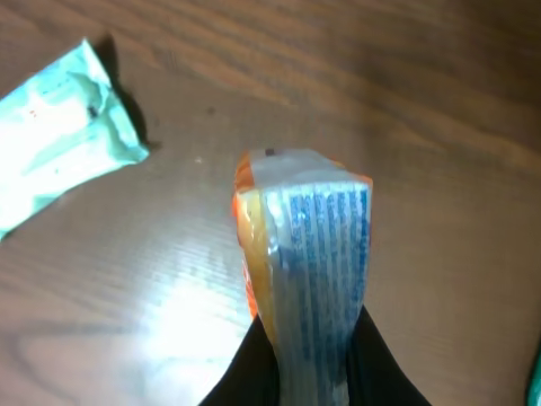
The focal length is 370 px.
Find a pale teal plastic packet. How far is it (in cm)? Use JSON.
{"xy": [50, 139], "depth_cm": 22.3}
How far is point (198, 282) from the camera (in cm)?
25.8
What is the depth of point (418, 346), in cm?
26.1
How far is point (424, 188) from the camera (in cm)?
25.1
